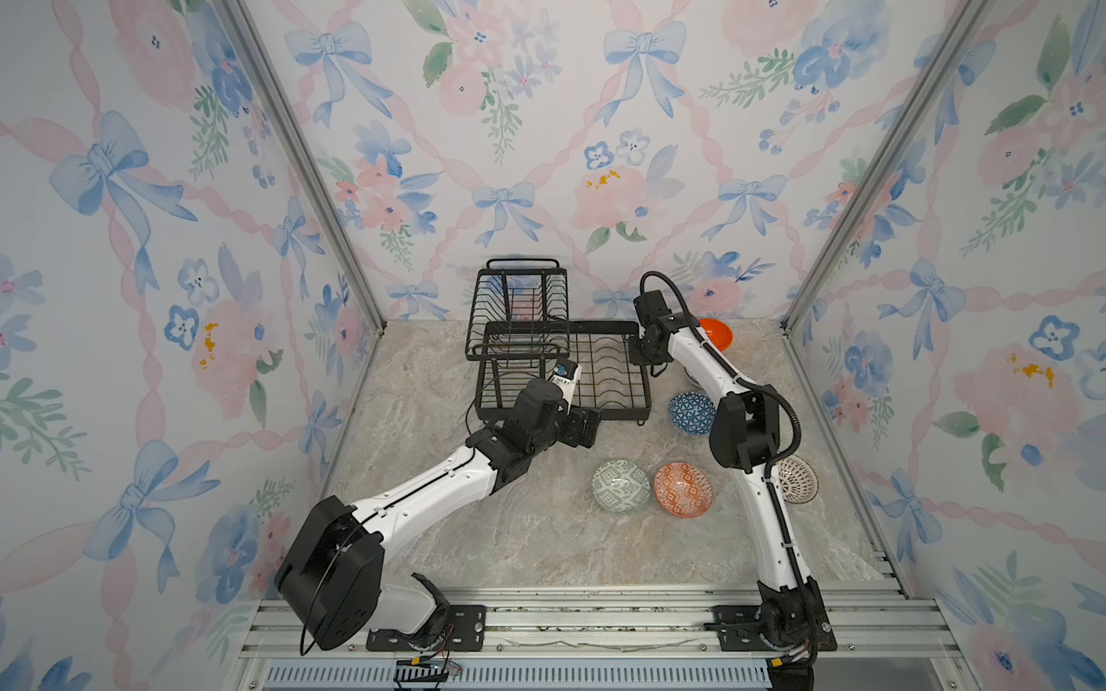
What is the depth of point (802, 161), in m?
0.908
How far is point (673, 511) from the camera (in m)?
0.875
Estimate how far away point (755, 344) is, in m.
1.180
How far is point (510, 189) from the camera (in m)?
0.966
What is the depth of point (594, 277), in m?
1.144
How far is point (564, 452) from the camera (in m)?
0.975
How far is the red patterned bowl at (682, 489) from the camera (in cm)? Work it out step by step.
Physical span ≈ 12.1 cm
Edges: (660, 467), (704, 511)
Span in pixels = √((704 - 660)² + (511 - 467)²) = 62 px
Focal length ≈ 430 px
Depth = focal length × physical span / span in pixels = 430 × 12.1 / 62 = 83.9 cm
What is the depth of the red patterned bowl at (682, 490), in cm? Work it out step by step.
Physical span ≈ 10.8 cm
Edges: (663, 508), (700, 471)
Span in pixels = √((700 - 663)² + (508 - 471)²) = 52 px
Depth = focal length × physical span / span in pixels = 430 × 10.8 / 52 = 89.3 cm
